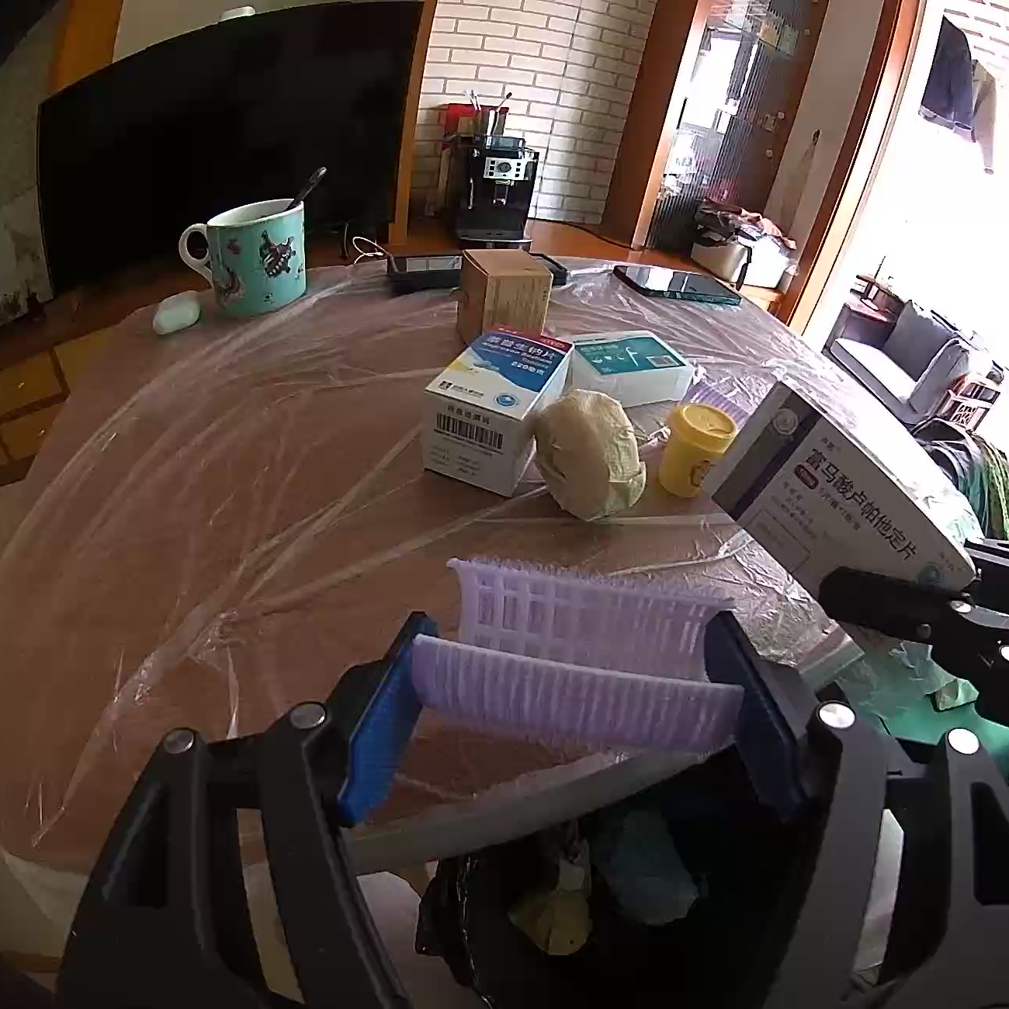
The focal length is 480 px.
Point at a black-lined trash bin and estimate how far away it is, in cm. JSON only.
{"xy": [574, 917], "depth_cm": 27.7}
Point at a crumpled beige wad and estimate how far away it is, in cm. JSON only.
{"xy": [590, 455], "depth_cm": 18.7}
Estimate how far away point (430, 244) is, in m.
1.23
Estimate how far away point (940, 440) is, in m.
0.80
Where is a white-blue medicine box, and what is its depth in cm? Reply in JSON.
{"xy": [497, 416], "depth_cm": 18.7}
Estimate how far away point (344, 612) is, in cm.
16.2
